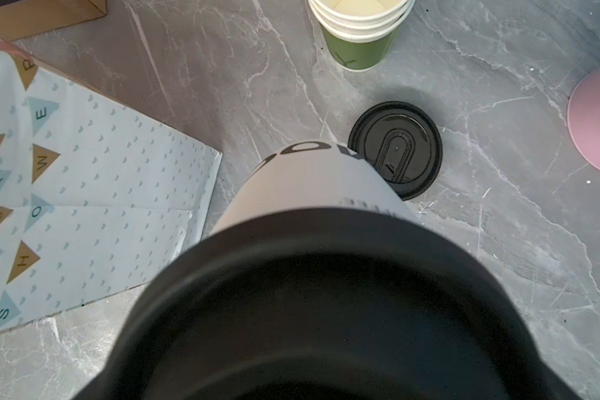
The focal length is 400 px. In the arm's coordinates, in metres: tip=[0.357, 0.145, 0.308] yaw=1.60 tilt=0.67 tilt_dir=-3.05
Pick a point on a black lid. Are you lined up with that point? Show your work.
Black lid: at (395, 137)
Spot straight below the gripper: (345, 267)
Error right in the picture ≈ 0.048 m
Error up in the picture ≈ 0.112 m
Picture right, in the arm's axes = (cos(yaw), sin(yaw)) = (cos(1.60), sin(1.60)) = (-0.029, 1.000)
Picture up, in the arm's axes = (-sin(yaw), cos(yaw)) = (-1.000, -0.029)
Move = error right × picture right + error up × picture up = 0.048 × (-0.029, 1.000) + 0.112 × (-1.000, -0.029) = (-0.113, 0.045) m
Goal = tip + move = (0.357, 0.145) + (-0.113, 0.045) = (0.244, 0.190) m
Length of the move = √((-0.113)² + 0.045²) = 0.122 m
Lined up (within 0.02 m)? 0.122 ≥ 0.02, so no
